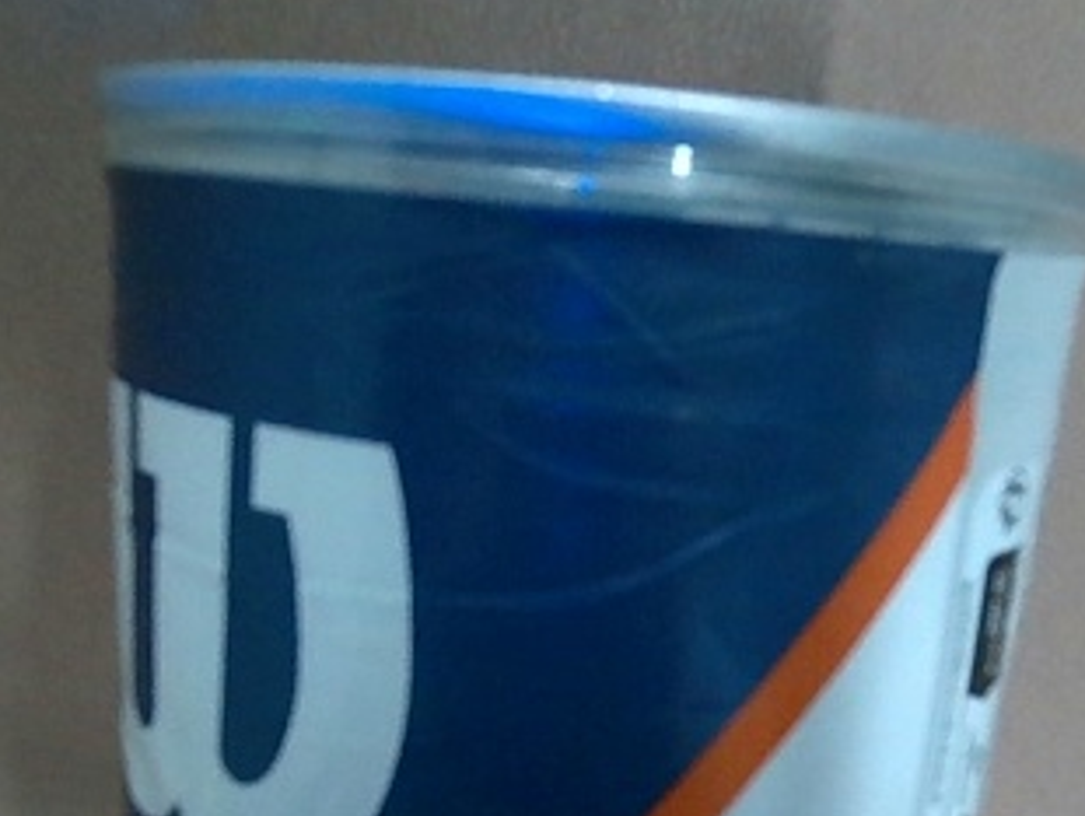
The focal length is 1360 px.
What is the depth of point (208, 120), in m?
0.086
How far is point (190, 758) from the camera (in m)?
0.098
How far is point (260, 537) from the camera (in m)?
0.091
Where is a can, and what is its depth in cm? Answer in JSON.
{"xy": [582, 436], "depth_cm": 8.5}
